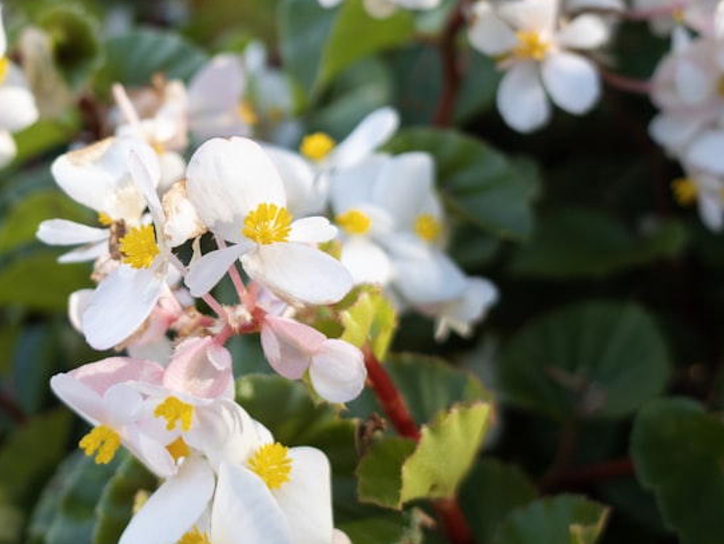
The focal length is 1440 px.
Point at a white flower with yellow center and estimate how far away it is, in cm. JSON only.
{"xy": [258, 226], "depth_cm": 23.5}
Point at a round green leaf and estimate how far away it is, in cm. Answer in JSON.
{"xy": [587, 361], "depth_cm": 34.3}
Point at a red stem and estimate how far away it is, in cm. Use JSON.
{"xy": [412, 433], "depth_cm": 25.9}
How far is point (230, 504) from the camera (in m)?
0.229
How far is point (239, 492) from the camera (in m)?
0.229
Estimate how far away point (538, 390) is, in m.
0.342
